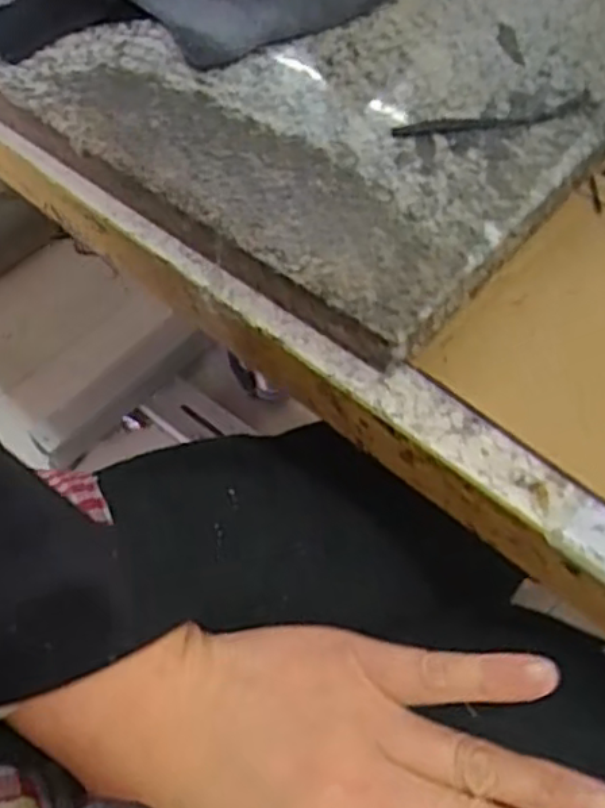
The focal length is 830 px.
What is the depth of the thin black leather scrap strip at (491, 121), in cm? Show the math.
Endpoints: (396, 139), (592, 102)
True size ≈ 9.1 cm
Size in the image = √((592 − 396)² + (139 − 102)²) = 199 px
Depth = focal length × true size / size in the image = 830 × 9.1 / 199 = 38.0 cm
